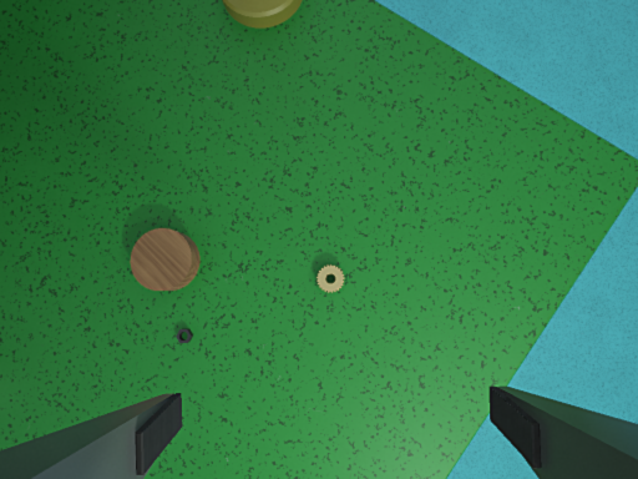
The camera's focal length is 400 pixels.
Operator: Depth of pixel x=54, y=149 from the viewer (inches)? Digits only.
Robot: 16.5
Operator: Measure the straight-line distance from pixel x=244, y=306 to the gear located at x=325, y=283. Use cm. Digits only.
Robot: 8.3
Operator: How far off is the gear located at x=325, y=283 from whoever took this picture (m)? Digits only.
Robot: 0.374
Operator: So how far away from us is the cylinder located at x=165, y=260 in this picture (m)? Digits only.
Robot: 0.375
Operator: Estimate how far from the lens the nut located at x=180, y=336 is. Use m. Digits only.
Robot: 0.383
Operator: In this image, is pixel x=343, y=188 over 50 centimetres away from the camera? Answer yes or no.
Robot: No
